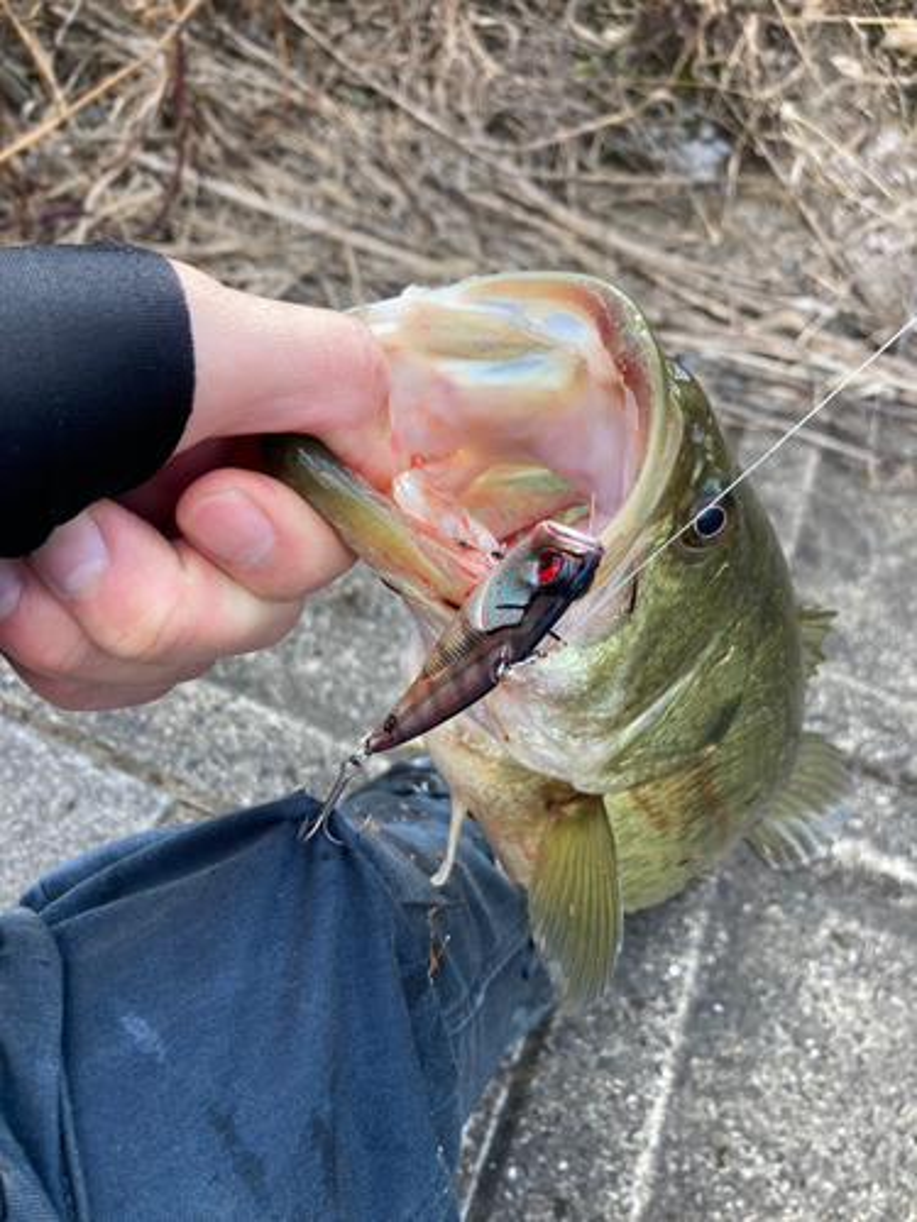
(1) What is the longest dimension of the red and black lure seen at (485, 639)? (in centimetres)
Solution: 8 cm
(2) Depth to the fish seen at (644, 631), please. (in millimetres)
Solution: 399 mm
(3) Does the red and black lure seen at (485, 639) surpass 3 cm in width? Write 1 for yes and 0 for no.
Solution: 0
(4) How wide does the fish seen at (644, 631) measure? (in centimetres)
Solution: 10 cm
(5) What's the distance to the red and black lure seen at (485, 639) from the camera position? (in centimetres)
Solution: 33 cm
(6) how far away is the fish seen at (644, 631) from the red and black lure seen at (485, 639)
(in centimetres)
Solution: 8 cm
